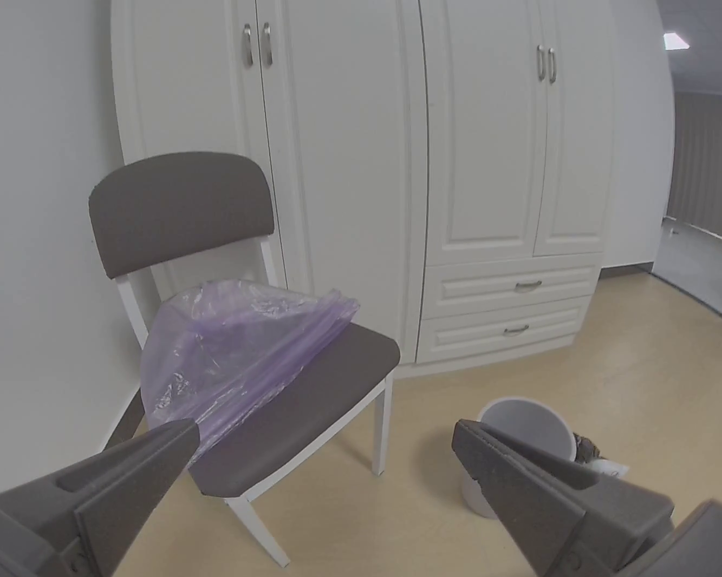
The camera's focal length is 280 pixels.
Given the spot at [470, 332] and the spot at [433, 87], return the one closer to the camera.
A) the spot at [470, 332] B) the spot at [433, 87]

B

Checking: how far is the spot at [414, 307] from the spot at [259, 488]?
A) 666mm B) 981mm

A

Is the spot at [259, 488] further back in the scene than the spot at [502, 119]?
A) Yes B) No

B

Is the spot at [414, 307] farther from the camera than the spot at [245, 476], or is it the other way around?
A) the spot at [245, 476] B) the spot at [414, 307]

B

How far is the spot at [372, 57] from me, looking through this camera?
A) 862mm B) 554mm

B

Please give distance of the spot at [372, 57] from the spot at [502, 119].
A) 388mm B) 832mm

A

